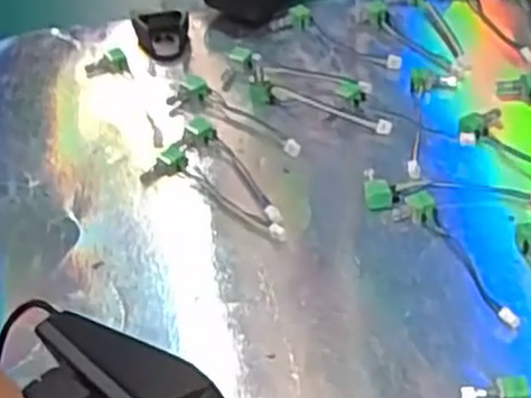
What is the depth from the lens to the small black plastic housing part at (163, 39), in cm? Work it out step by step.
Edges: (131, 20), (189, 20)
Physical span parallel to the image plane ≈ 3.9 cm
Apparent span = 189 - 131 = 58 px
Focal length ≈ 840 px
Depth = focal length × physical span / apparent span = 840 × 3.9 / 58 = 56.5 cm
